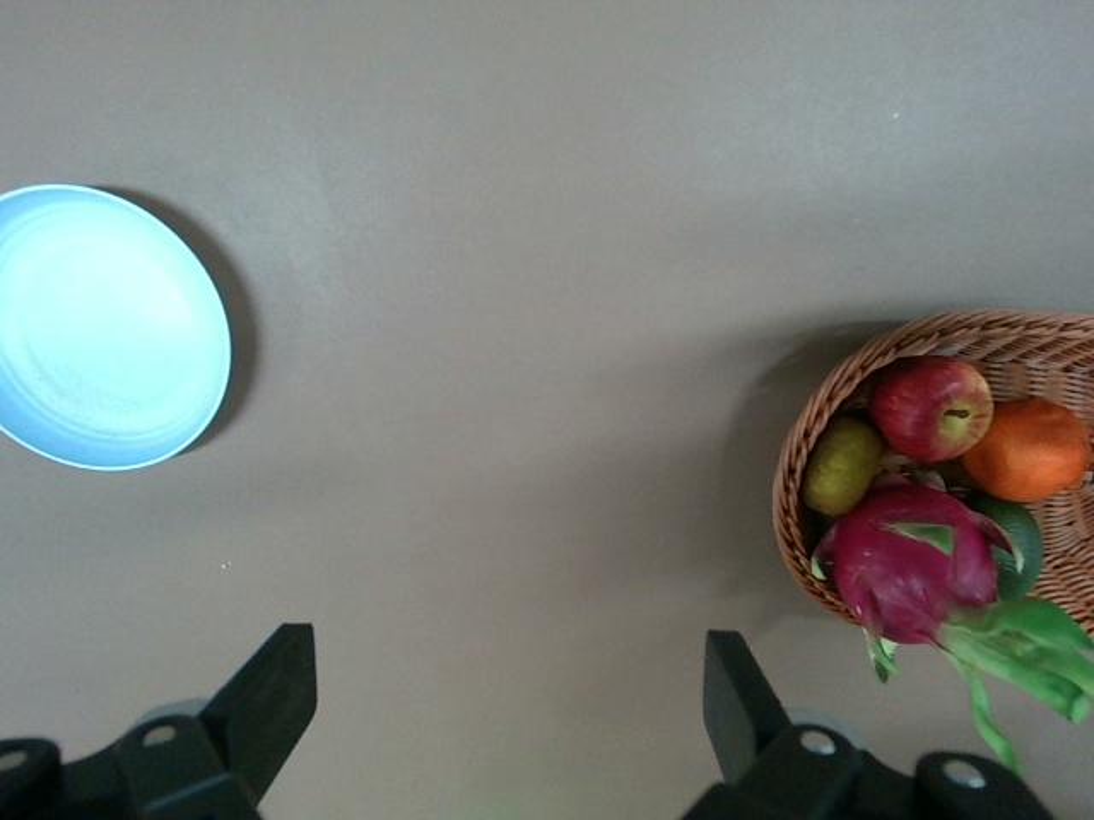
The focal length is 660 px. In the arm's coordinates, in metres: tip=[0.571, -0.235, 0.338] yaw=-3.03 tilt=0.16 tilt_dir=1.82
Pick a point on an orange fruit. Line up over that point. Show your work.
Orange fruit: at (1031, 453)
Spot straight below the gripper: (528, 390)
Offset right in the image ≈ 0.342 m
Offset up in the image ≈ -0.037 m
Image right, in the arm's axes = (cos(yaw), sin(yaw)) = (cos(-3.03), sin(-3.03)) = (-0.994, -0.111)
Image up, in the arm's axes = (-sin(yaw), cos(yaw)) = (0.111, -0.994)
Move = offset right × image right + offset up × image up = 0.342 × (-0.994, -0.111) + (-0.037) × (0.111, -0.994) = (-0.344, -0.001) m
Target = tip + move = (0.571, -0.235) + (-0.344, -0.001) = (0.227, -0.236) m
Distance to move = √((-0.344)² + (-0.001)²) = 0.344 m
Lined up already (within 0.02 m)? 0.344 ≥ 0.02, so no
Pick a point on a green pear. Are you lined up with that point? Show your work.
Green pear: at (845, 460)
Spot straight below the gripper: (528, 390)
Offset right in the image ≈ 0.214 m
Offset up in the image ≈ -0.039 m
Image right, in the arm's axes = (cos(yaw), sin(yaw)) = (cos(-3.03), sin(-3.03)) = (-0.994, -0.111)
Image up, in the arm's axes = (-sin(yaw), cos(yaw)) = (0.111, -0.994)
Move = offset right × image right + offset up × image up = 0.214 × (-0.994, -0.111) + (-0.039) × (0.111, -0.994) = (-0.217, 0.015) m
Target = tip + move = (0.571, -0.235) + (-0.217, 0.015) = (0.354, -0.220) m
Distance to move = √((-0.217)² + 0.015²) = 0.218 m
Lined up (within 0.02 m)? 0.218 ≥ 0.02, so no
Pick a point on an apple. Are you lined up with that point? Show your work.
Apple: at (929, 402)
Spot straight below the gripper: (528, 390)
Offset right in the image ≈ 0.260 m
Offset up in the image ≈ 0.003 m
Image right, in the arm's axes = (cos(yaw), sin(yaw)) = (cos(-3.03), sin(-3.03)) = (-0.994, -0.111)
Image up, in the arm's axes = (-sin(yaw), cos(yaw)) = (0.111, -0.994)
Move = offset right × image right + offset up × image up = 0.260 × (-0.994, -0.111) + 0.003 × (0.111, -0.994) = (-0.258, -0.032) m
Target = tip + move = (0.571, -0.235) + (-0.258, -0.032) = (0.313, -0.267) m
Distance to move = √((-0.258)² + (-0.032)²) = 0.260 m
Lined up (within 0.02 m)? 0.260 ≥ 0.02, so no
